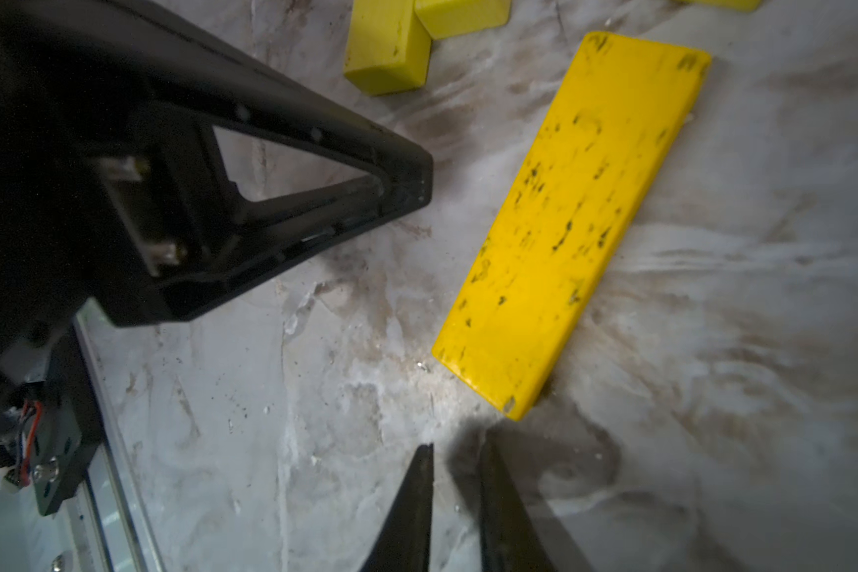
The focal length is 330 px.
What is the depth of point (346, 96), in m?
0.14
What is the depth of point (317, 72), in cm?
15.2
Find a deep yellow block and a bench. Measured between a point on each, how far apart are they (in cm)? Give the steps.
Deep yellow block: at (570, 225), depth ~ 8.1 cm
Bench: at (759, 338), depth ~ 7.4 cm
Difference across the image ~ 4.7 cm
Depth difference = 8.1 - 7.4 = 0.7 cm
Straight-line distance = sqrt(difference across the image**2 + depth difference**2) = sqrt(4.7**2 + 0.7**2) = 4.8 cm
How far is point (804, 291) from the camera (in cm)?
7.2
